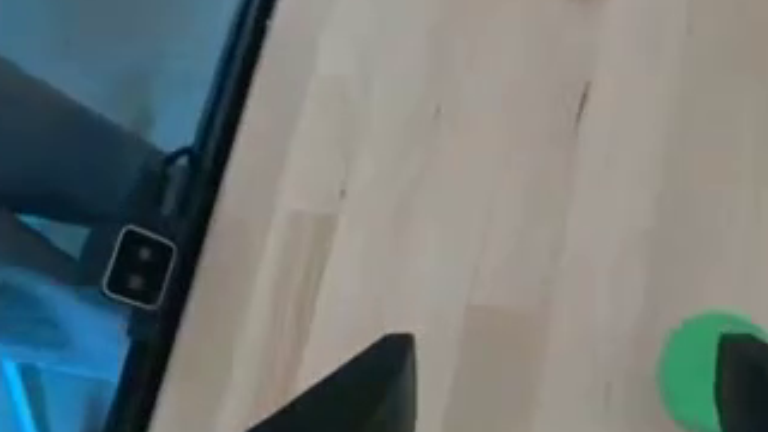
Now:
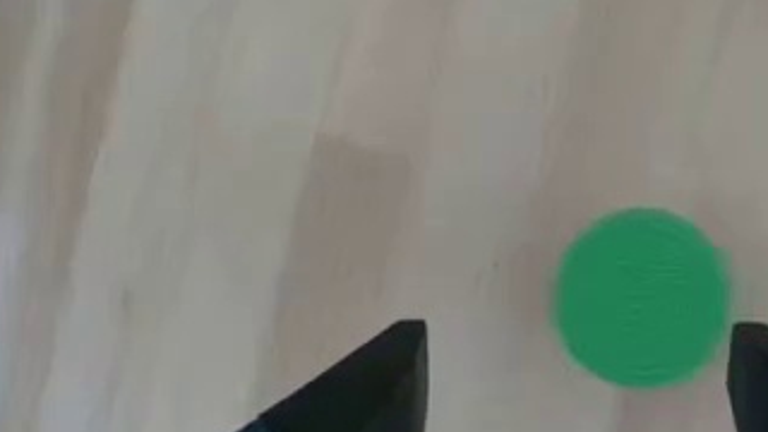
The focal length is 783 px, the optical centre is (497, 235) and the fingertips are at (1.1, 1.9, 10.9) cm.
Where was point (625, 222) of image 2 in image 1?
[700, 321]
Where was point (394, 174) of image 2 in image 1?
[528, 321]
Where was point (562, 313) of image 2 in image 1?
[666, 400]
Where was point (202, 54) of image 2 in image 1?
[386, 254]
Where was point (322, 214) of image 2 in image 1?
[476, 357]
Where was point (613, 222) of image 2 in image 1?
[691, 322]
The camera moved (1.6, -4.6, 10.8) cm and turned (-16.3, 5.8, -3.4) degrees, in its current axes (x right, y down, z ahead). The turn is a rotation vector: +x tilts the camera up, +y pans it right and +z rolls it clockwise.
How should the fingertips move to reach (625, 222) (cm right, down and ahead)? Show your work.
In image 1: (700, 321)
Lens distortion: small
Corrected for the turn = (700, 321) rotated by (16.3, -5.8, 3.4) degrees = (619, 106)
Shift in y = 106 - 222 = -116 px
Pixels from centre = 106 - 235 = -129 px
Depth = (focal length × move down - pixels from centre × move ahead) / shift = (783 × (-4.6) - (-129) × 10.8) / (-116) = (-3601.8 - (-1393.2)) / (-116) = -2208.6 / (-116) = 19.0 cm
Right of the camera = (x - centre x) × depth / focal length = (625 - 497) × 19.0 / 783 = 3.1 cm
Down from the camera = (y - centre y) × depth / focal length = (222 - 235) × 19.0 / 783 = -0.3 cm
Offset = (right, down, depth) - fingertips = (3.1, -0.3, 19.0) - (1.1, 1.9, 10.9) = (2.0, -2.2, 8.1) cm
Between the fingers? no
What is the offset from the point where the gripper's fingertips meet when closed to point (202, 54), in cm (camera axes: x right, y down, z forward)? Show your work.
In image 1: (386, 254)
Lens distortion: small
Corrected for the turn = (386, 254) rotated by (16.3, -5.8, 3.4) degrees = (304, 15)
Shift in x = 304 - 202 = 102 px
Pixels from centre = 304 - 497 = -193 px
Depth = (focal length × move right - pixels from centre × move ahead) / shift = (783 × 1.6 - (-193) × 10.8) / 102 = (1252.8 - (-2084.4)) / 102 = 3337.2 / 102 = 32.7 cm
Right of the camera = (x - centre x) × depth / focal length = (202 - 497) × 32.7 / 783 = -12.3 cm
Down from the camera = (y - centre y) × depth / focal length = (54 - 235) × 32.7 / 783 = -7.6 cm
Offset = (right, down, depth) - fingertips = (-12.3, -7.6, 32.7) - (1.1, 1.9, 10.9) = (-13.4, -9.5, 21.8) cm
Between the fingers? no
